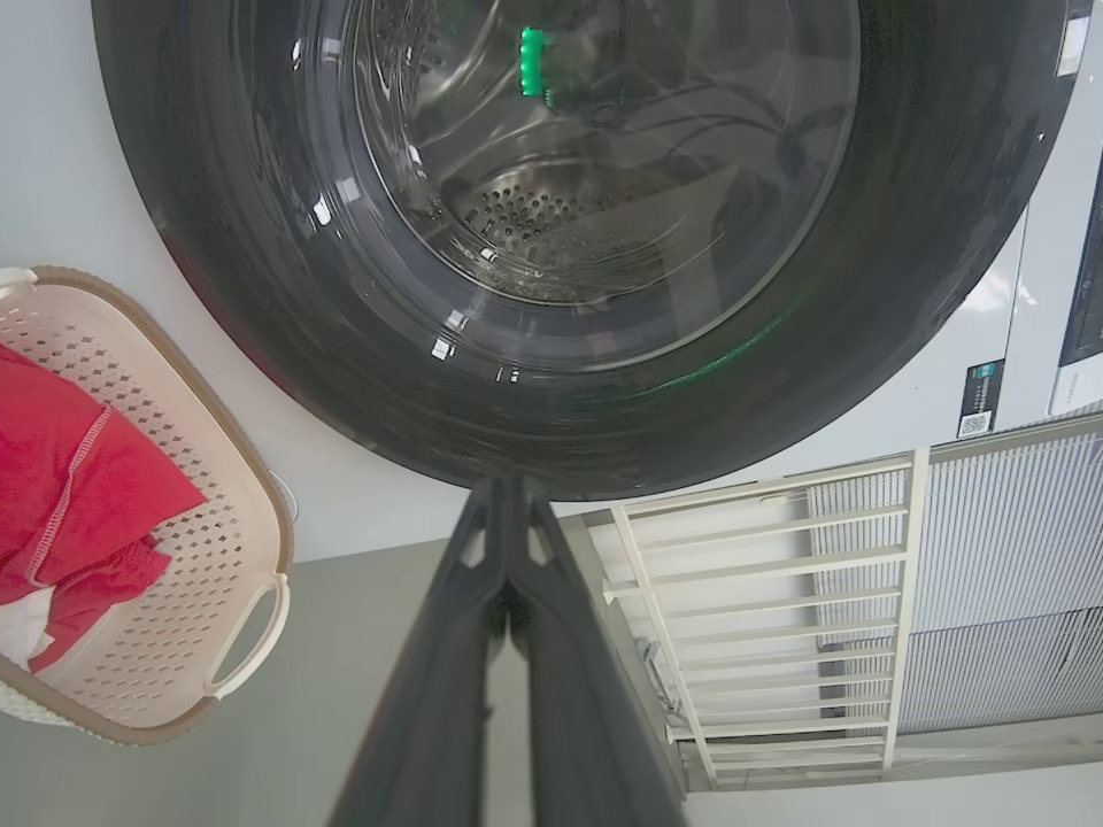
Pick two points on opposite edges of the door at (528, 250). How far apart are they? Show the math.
Physical size ≈ 47.6 cm
Endpoints: (171, 250), (1000, 250)
Size in the image = 1000 - 171 = 829 px
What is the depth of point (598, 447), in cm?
40.5
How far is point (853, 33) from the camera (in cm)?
27.7
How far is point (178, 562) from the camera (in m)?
0.496
